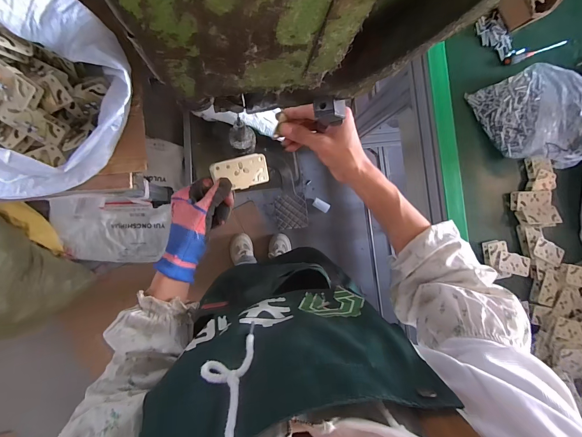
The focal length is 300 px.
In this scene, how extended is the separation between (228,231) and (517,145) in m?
1.117

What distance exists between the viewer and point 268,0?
0.110m

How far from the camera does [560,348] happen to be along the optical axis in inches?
24.93

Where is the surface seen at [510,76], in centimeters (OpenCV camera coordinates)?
(48.6, -31.5, 64.6)

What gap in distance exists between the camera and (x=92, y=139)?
1.364 ft

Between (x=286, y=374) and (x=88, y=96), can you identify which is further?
(x=88, y=96)

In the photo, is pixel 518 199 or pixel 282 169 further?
pixel 282 169

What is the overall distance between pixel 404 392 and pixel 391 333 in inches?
3.07

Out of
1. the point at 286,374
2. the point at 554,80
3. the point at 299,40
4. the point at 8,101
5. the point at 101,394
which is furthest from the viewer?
the point at 554,80

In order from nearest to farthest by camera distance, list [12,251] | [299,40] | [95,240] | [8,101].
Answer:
[299,40] → [8,101] → [12,251] → [95,240]

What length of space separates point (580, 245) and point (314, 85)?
2.765ft

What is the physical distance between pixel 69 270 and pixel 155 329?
1122mm

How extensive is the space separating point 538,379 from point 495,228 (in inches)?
20.18

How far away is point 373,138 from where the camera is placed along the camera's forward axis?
1356 mm

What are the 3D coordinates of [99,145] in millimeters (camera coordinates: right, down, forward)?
(-294, -113, 454)

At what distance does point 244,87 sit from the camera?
182 millimetres

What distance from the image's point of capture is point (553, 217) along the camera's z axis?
63.9 centimetres

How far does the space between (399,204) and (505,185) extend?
1.559 ft

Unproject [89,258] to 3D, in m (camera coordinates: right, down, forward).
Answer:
(-0.892, 0.177, 1.320)

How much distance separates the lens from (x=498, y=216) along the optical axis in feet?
2.216

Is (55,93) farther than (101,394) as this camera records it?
Yes

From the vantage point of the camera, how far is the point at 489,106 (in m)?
0.634

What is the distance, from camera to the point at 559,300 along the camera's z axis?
0.664 m
